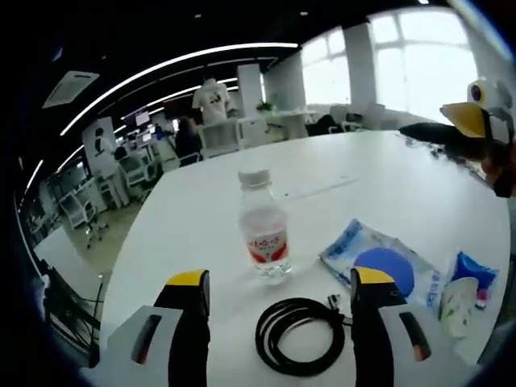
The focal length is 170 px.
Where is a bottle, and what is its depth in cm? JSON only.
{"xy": [262, 218], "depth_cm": 17.4}
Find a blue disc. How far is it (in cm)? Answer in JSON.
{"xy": [384, 260], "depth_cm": 22.3}
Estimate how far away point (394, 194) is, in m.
0.40
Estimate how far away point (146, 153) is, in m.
2.31
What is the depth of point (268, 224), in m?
0.18
